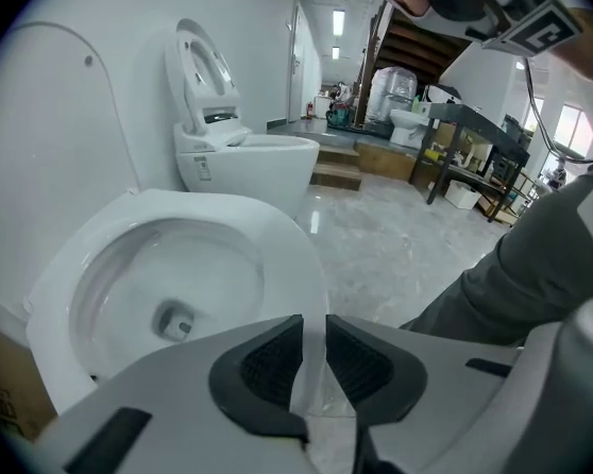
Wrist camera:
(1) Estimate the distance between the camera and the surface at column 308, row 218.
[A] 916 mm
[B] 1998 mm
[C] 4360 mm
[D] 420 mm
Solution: A
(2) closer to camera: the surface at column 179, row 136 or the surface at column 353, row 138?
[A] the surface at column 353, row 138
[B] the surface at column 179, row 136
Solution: B
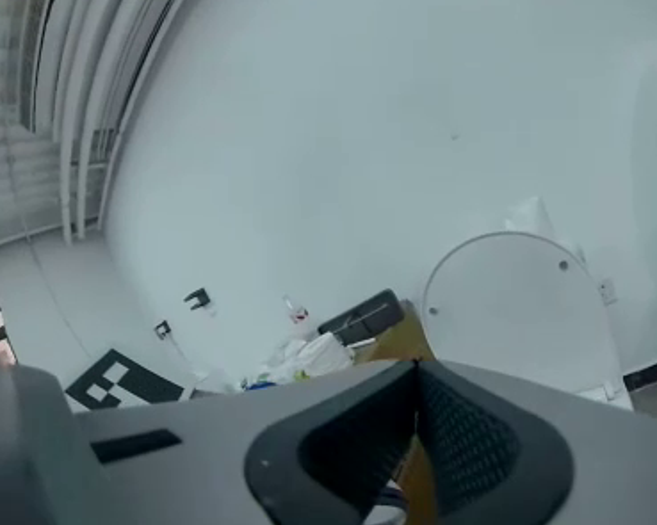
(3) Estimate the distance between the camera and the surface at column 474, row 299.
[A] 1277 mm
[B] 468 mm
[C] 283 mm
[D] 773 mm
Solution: B
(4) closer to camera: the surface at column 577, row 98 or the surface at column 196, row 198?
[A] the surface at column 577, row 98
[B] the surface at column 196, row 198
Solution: A
